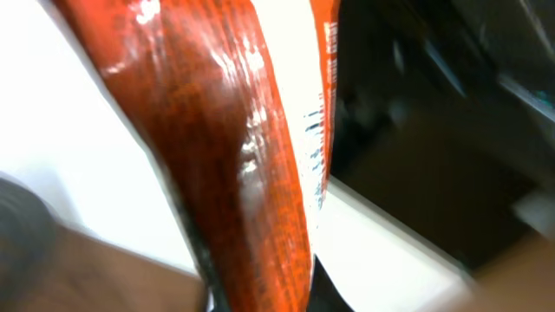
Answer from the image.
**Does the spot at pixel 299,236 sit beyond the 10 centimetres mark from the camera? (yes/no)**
No.

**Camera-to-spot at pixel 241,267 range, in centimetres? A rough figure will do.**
~6 centimetres.

